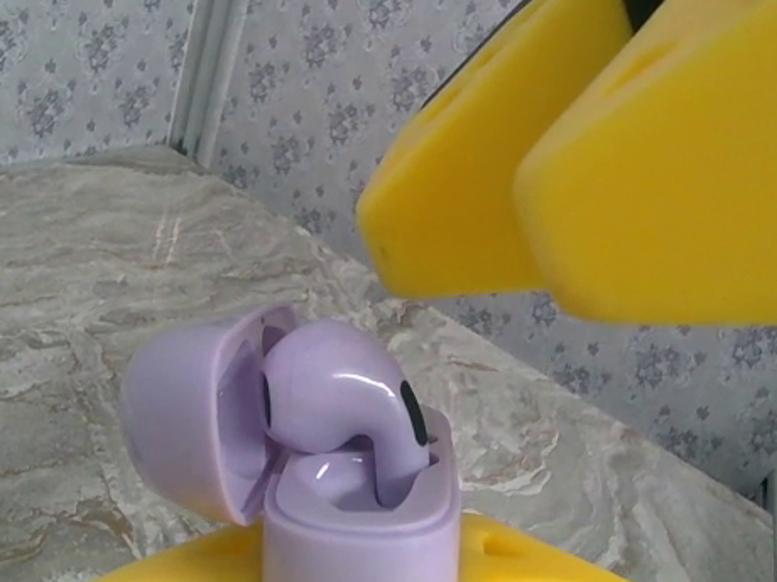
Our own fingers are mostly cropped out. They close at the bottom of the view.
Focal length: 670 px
Is the earbuds at pixel <335, 383> higher or lower than the gripper's aim point in the wrist camera, and by what distance? 3.2cm up
What left-right shift would put the TCP in line with the earbuds at pixel <335, 383>? 0.3cm to the left
